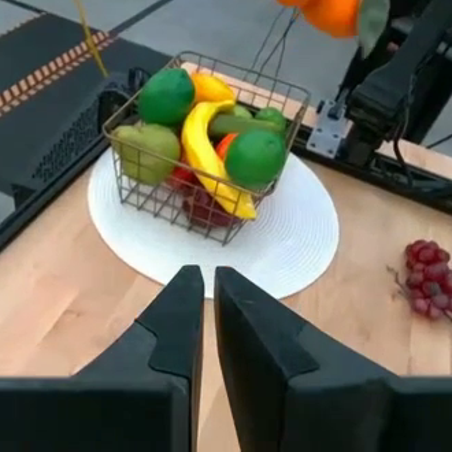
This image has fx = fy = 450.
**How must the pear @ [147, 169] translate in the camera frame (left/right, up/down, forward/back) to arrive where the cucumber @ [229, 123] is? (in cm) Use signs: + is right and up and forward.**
[+11.2, +7.0, +6.4]

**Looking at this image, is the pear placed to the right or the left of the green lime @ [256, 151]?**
left

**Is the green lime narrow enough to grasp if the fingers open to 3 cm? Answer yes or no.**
no

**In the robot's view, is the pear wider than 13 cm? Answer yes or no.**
no

